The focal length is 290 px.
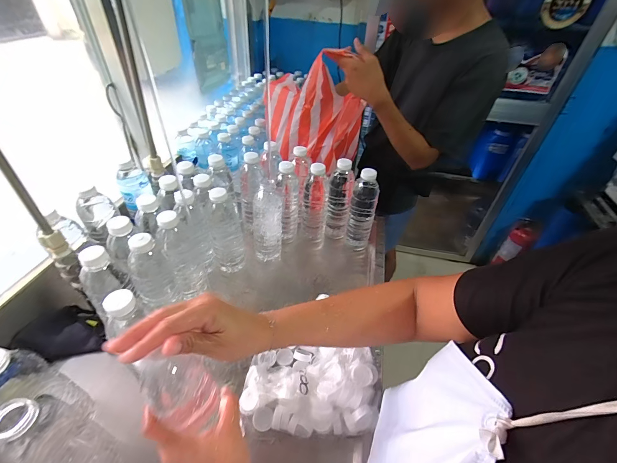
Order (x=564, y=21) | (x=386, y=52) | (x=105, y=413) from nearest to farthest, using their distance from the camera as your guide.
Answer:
(x=105, y=413) → (x=386, y=52) → (x=564, y=21)

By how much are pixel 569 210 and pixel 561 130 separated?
1.299ft

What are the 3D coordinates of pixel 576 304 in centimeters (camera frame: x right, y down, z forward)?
(19.7, 5.4, 21.5)

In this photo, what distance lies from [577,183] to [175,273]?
175.9cm

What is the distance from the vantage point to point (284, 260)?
0.690 meters

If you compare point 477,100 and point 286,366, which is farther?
point 477,100

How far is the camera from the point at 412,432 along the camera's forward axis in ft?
0.910

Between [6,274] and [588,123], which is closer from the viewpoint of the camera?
[6,274]

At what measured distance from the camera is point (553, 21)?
111.2 cm

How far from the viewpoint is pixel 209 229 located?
575 millimetres

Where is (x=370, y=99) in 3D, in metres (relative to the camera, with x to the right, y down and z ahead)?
(0.145, -0.309, 0.683)

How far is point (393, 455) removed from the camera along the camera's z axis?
0.961 ft

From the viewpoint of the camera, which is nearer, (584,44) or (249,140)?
(249,140)

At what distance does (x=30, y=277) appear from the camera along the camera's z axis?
484mm

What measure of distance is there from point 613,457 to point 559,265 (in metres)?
0.142

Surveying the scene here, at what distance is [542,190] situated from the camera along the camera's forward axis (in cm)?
165.6

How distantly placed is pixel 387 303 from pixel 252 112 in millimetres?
806

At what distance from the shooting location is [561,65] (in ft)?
4.001

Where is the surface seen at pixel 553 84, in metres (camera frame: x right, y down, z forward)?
(1.048, -0.631, 1.249)

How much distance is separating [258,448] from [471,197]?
2636 mm

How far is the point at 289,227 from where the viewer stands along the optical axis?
713 millimetres

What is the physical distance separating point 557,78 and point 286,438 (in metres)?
1.663

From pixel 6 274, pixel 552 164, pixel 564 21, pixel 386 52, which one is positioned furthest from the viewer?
pixel 552 164
